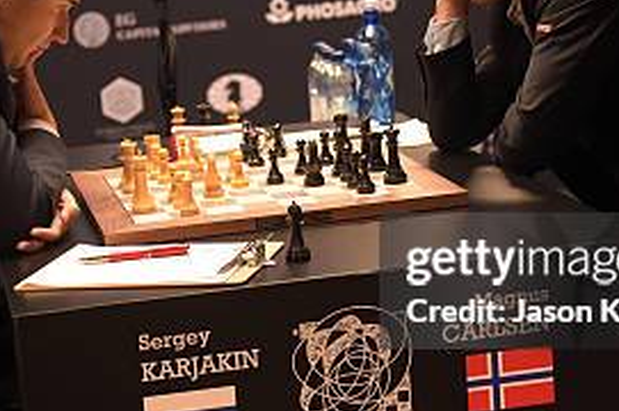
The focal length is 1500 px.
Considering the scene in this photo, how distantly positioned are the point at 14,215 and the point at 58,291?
0.24 meters

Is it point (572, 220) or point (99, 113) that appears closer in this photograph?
point (572, 220)

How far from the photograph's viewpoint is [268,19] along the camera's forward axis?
528cm

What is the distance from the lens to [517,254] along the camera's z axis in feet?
7.24

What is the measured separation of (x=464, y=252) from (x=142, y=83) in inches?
125

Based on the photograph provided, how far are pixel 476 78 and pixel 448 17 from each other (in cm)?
14

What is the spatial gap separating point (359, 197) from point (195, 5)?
2.96 meters

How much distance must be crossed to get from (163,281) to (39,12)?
0.66m

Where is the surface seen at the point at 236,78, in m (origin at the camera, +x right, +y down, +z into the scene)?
(-0.26, -0.45, 5.30)

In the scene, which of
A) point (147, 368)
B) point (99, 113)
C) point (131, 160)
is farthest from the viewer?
point (99, 113)

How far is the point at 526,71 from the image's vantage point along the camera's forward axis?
9.12ft

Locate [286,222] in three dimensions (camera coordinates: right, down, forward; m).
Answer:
(-0.04, 0.03, 2.35)

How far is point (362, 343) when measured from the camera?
2093mm

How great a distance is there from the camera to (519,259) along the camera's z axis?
220 cm

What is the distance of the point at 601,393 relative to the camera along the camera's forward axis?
7.23 feet

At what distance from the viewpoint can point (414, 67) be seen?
211 inches

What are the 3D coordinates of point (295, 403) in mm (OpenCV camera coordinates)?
(-19, 272, 2086)

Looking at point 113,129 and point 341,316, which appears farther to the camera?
point 113,129

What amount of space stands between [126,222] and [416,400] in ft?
1.82

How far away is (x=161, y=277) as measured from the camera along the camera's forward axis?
6.75ft

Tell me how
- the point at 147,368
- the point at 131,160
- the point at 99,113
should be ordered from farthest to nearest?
the point at 99,113 → the point at 131,160 → the point at 147,368

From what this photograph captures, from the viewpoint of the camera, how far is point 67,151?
2.98 meters
